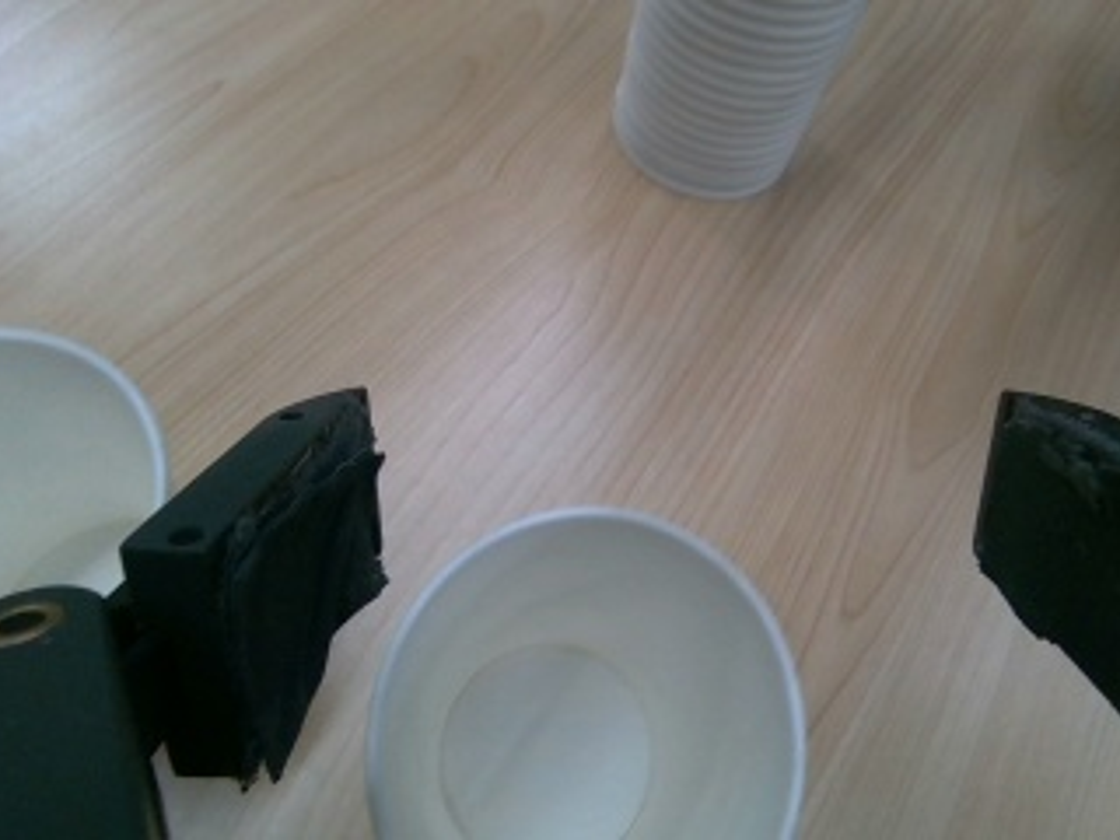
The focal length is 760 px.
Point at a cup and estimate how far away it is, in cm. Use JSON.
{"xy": [729, 61], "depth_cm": 23.7}
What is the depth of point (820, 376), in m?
0.259
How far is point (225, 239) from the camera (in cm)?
24.7
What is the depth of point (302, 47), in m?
0.293
